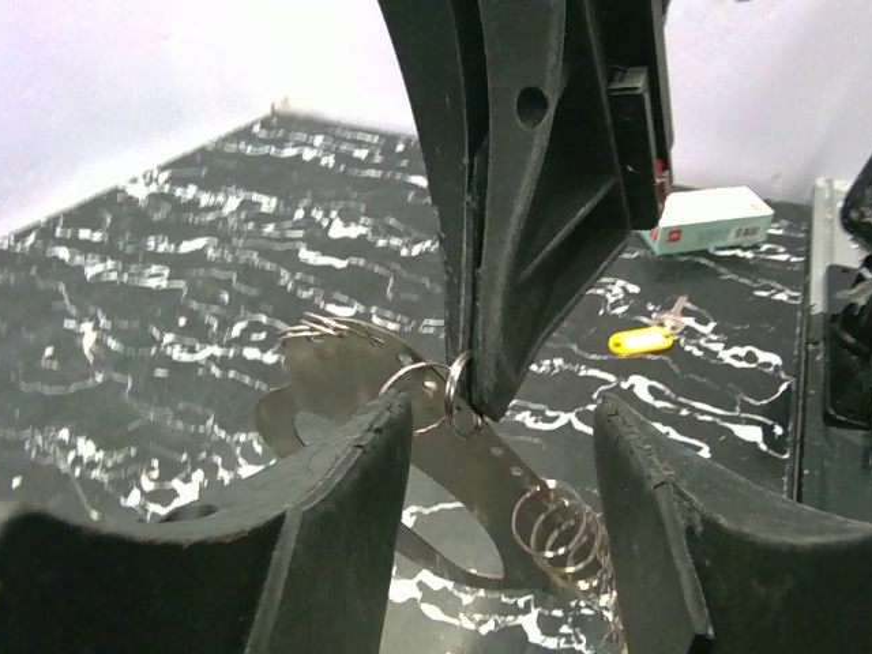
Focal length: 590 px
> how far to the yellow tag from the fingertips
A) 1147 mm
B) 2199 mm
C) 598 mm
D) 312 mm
D
